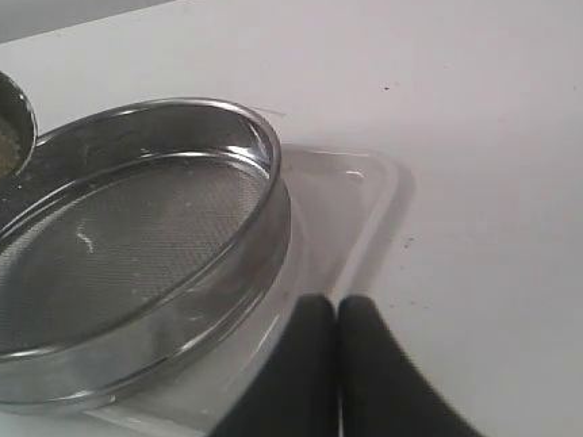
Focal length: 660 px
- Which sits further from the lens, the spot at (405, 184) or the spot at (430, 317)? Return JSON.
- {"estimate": "spot at (405, 184)"}
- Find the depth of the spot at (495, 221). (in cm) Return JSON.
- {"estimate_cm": 35.6}
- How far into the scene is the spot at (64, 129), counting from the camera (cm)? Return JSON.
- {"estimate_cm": 44.1}
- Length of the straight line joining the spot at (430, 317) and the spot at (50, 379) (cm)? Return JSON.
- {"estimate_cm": 18.4}
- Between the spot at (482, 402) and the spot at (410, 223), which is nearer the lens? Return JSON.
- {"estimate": "spot at (482, 402)"}
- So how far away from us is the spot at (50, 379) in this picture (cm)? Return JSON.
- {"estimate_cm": 33.3}
